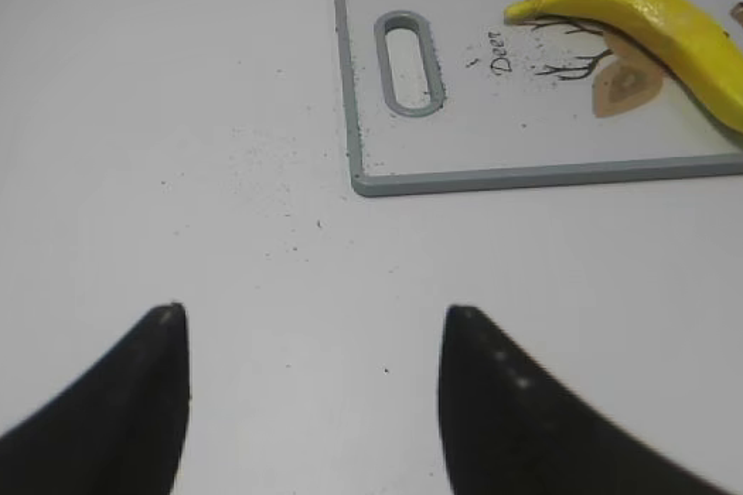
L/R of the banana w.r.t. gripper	right
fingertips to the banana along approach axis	35.0 cm
